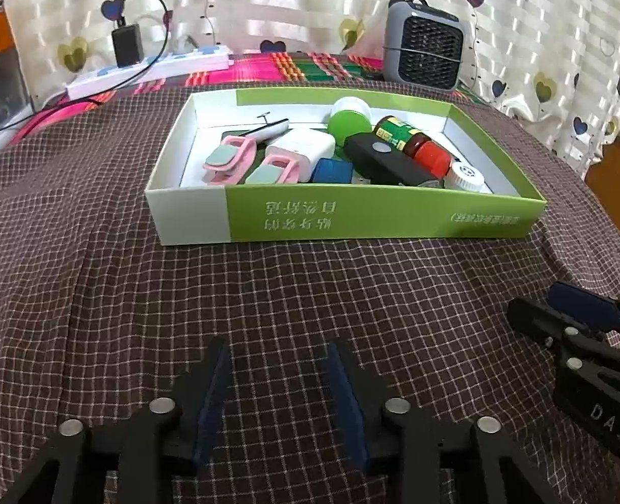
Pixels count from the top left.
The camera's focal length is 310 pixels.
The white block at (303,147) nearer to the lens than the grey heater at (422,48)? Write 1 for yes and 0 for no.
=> 1
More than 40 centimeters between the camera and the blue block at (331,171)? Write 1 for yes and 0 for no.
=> 0
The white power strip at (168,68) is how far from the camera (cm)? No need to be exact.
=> 35 centimeters.
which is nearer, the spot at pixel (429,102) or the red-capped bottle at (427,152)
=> The red-capped bottle at (427,152).
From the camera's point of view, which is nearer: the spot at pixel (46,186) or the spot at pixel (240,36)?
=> The spot at pixel (46,186).
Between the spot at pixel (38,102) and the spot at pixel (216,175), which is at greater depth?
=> The spot at pixel (38,102).
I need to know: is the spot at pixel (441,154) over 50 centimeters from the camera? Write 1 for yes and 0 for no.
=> 0
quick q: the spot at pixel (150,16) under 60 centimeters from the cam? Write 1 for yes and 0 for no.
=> 1
